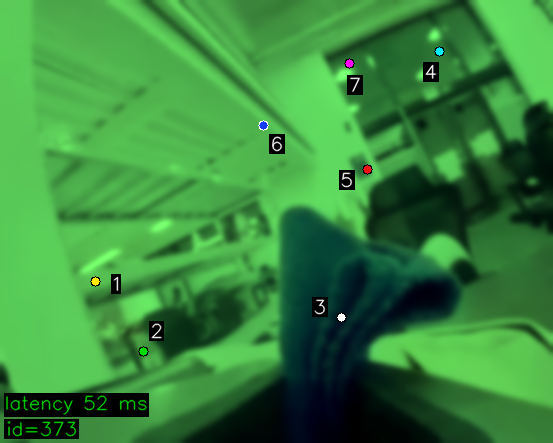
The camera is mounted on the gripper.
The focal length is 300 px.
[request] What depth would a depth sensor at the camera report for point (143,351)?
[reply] 0.91 m
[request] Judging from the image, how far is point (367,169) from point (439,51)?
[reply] 2.94 m
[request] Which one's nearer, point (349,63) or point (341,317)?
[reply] Point (341,317)
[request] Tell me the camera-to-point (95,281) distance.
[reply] 0.79 m
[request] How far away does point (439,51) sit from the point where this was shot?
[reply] 4.99 m
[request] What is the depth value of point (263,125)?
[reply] 3.26 m
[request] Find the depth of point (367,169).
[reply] 5.34 m
